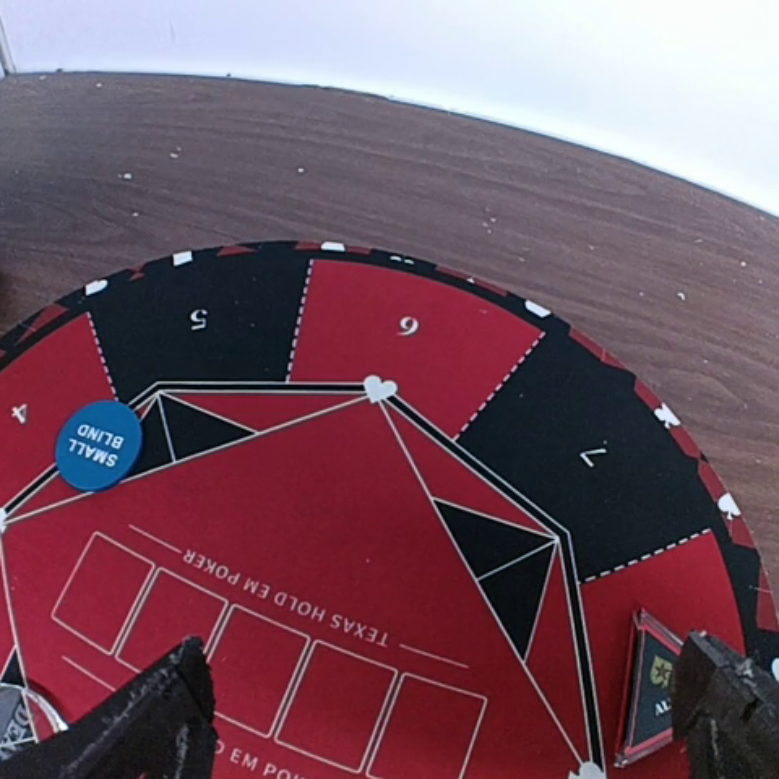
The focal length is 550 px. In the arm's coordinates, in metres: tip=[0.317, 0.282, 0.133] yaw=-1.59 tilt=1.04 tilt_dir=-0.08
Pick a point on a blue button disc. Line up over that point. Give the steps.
Blue button disc: at (101, 438)
Where the gripper would land: (419, 705)
Error right in the picture ~ -0.155 m
Error up in the picture ~ 0.105 m
Picture right, in the arm's axes = (cos(yaw), sin(yaw)) = (cos(-1.59), sin(-1.59)) = (-0.019, -1.000)
Picture up, in the arm's axes = (-sin(yaw), cos(yaw)) = (1.000, -0.019)
Move = error right * picture right + error up * picture up = -0.155 * (-0.019, -1.000) + 0.105 * (1.000, -0.019) = (0.108, 0.153) m
Goal = tip + move = (0.317, 0.282) + (0.108, 0.153) = (0.425, 0.435) m
Length of the move = sqrt(0.108**2 + 0.153**2) = 0.187 m
Lined up before the move (within 0.02 m)? 0.187 >= 0.02, so no
